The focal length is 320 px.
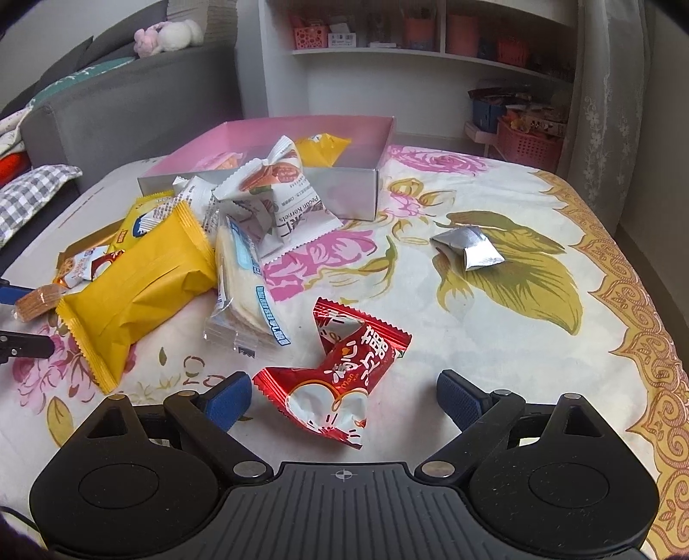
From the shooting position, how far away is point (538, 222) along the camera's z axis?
26.7 centimetres

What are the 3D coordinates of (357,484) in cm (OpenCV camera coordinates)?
(0.2, 3.5, 5.3)

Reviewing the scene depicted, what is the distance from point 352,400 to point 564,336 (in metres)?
0.147

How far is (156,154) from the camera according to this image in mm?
675

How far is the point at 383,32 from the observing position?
809 millimetres

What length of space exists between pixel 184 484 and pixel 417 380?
0.423ft

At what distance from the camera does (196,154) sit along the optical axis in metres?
0.360

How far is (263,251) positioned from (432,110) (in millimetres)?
1156

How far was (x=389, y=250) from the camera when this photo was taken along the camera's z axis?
236 mm

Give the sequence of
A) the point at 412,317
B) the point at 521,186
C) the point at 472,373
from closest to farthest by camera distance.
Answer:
the point at 472,373 → the point at 412,317 → the point at 521,186

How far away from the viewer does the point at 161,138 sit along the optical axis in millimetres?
674

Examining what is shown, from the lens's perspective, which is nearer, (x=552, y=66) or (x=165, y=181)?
(x=165, y=181)

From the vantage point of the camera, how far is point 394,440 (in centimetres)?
13.4

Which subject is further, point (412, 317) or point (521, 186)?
point (521, 186)

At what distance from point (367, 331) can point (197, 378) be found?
9.7 centimetres

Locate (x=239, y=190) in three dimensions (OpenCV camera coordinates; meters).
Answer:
(-0.072, -0.073, 0.202)

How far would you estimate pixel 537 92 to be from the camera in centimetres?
78.3

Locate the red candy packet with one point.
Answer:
(340, 371)
